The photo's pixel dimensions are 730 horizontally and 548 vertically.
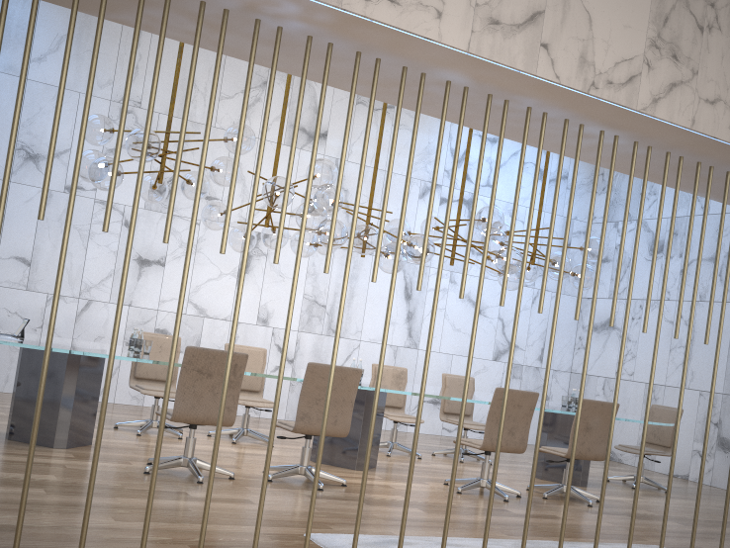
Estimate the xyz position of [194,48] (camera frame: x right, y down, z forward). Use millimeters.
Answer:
(-684, -900, 3541)

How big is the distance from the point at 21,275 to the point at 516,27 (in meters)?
8.16

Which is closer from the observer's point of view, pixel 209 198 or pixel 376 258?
pixel 376 258

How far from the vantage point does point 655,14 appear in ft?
14.3

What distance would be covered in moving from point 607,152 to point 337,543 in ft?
9.10

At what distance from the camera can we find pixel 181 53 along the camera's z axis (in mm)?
7818

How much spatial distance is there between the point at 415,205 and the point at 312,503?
31.5 ft

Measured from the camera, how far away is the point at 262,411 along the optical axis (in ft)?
39.1

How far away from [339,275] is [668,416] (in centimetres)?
476

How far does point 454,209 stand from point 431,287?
4.12 feet

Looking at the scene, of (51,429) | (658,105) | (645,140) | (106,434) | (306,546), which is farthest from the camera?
(106,434)

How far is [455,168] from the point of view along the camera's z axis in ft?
13.6

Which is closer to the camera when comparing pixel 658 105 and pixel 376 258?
pixel 376 258

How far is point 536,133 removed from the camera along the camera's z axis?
16.3 ft

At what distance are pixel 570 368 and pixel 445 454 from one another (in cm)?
447

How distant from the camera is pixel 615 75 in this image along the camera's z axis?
13.9ft

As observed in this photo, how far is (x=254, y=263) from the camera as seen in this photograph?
468 inches

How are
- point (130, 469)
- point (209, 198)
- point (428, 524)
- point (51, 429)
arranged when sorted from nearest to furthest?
point (428, 524)
point (130, 469)
point (51, 429)
point (209, 198)

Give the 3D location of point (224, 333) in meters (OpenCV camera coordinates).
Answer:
(-1.89, 0.80, 11.67)

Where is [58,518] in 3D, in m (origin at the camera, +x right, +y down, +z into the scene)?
(-1.67, 1.34, 4.72)

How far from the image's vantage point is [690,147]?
15.8 feet

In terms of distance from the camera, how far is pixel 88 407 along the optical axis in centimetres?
729

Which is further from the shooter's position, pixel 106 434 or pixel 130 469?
pixel 106 434
